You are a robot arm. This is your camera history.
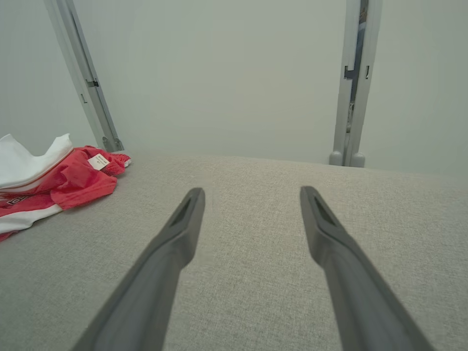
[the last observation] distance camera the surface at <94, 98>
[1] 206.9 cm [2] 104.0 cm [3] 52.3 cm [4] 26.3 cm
2
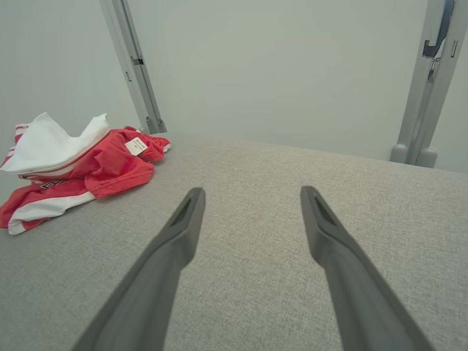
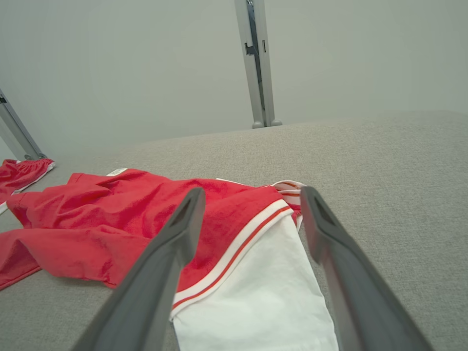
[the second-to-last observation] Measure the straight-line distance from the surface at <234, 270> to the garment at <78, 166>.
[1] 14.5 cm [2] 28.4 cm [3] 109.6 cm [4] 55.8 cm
2
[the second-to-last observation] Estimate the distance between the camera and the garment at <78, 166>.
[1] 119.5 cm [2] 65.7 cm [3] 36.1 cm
3
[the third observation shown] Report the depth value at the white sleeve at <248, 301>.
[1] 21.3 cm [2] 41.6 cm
1
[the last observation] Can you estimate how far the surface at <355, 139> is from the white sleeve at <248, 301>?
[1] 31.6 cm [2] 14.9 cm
1
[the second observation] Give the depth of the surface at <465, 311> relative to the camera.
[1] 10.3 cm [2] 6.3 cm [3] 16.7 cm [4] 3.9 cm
3
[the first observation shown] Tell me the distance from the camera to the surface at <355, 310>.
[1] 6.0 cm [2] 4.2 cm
1
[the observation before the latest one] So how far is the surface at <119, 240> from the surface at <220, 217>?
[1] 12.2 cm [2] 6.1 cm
1
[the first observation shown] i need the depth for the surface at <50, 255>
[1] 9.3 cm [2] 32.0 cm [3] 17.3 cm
2
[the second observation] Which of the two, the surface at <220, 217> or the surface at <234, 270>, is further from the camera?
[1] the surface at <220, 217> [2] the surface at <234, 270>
1
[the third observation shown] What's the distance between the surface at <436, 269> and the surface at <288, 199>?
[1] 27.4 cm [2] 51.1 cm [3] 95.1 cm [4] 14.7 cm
4
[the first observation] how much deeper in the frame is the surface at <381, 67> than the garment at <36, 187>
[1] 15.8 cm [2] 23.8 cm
2
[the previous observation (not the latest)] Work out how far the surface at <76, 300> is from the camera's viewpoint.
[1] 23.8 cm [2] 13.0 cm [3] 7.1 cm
1
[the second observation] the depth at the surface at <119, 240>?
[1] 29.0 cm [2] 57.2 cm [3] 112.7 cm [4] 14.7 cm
1
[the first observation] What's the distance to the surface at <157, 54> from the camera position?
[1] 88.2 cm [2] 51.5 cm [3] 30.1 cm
1
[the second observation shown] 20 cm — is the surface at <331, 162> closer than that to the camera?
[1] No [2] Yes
1
